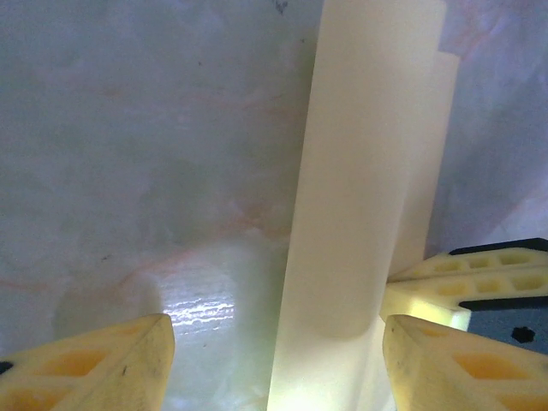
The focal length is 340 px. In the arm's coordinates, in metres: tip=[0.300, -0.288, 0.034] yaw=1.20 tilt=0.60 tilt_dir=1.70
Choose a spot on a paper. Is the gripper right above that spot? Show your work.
Paper: at (360, 171)
Going straight down, the gripper lands at: (247, 282)
Error right in the image ≈ 0.035 m
Error up in the image ≈ 0.036 m
Image right, in the arm's axes = (cos(yaw), sin(yaw)) = (cos(1.20), sin(1.20)) = (0.362, 0.932)
Image up, in the arm's axes = (-sin(yaw), cos(yaw)) = (-0.932, 0.362)
Move = error right × image right + error up × image up = 0.035 × (0.362, 0.932) + 0.036 × (-0.932, 0.362) = (-0.021, 0.046) m
Target = tip + move = (0.300, -0.288) + (-0.021, 0.046) = (0.279, -0.242) m
Distance to move = √((-0.021)² + 0.046²) = 0.051 m
Lined up (within 0.02 m)? 0.051 ≥ 0.02, so no
